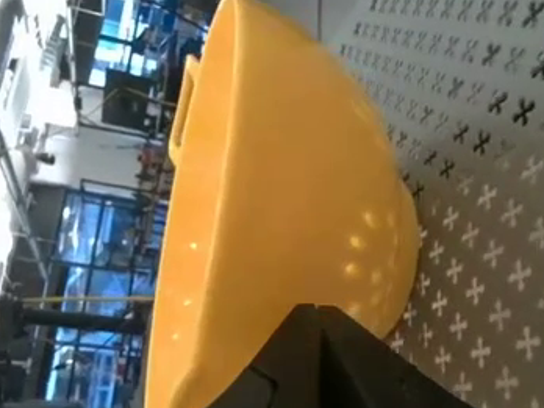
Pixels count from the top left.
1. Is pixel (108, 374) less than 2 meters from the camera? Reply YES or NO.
NO.
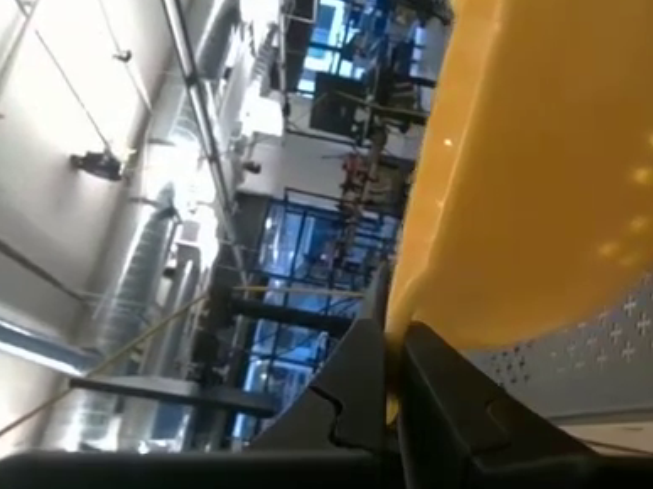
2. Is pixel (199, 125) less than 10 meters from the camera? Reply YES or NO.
YES.
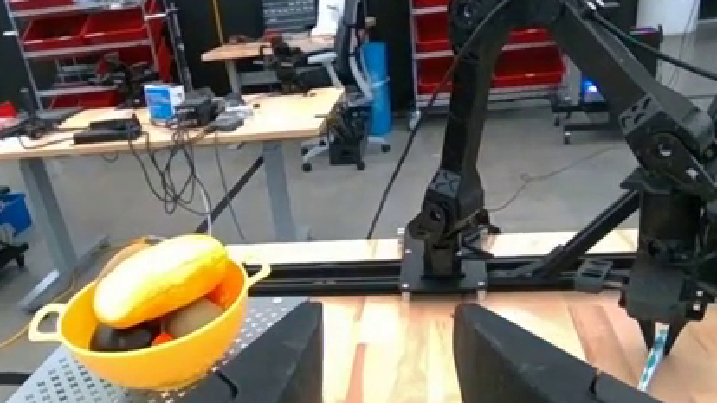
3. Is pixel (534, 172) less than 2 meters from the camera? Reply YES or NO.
NO.
